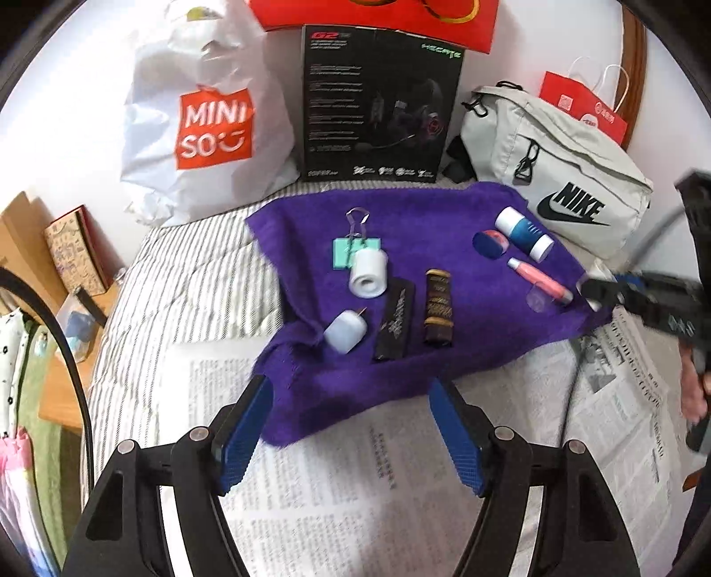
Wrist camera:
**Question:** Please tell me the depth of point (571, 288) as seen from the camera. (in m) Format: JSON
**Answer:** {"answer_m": 0.247}

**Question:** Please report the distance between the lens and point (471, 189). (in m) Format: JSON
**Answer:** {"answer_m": 0.313}

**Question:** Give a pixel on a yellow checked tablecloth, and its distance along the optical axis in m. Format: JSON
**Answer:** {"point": null, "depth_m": null}

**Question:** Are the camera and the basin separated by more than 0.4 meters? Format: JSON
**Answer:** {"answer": null}

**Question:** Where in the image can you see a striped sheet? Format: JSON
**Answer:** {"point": [187, 266]}

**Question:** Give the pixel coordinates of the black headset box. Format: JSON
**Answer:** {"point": [378, 102]}

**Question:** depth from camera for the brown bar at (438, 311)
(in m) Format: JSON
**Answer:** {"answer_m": 0.211}

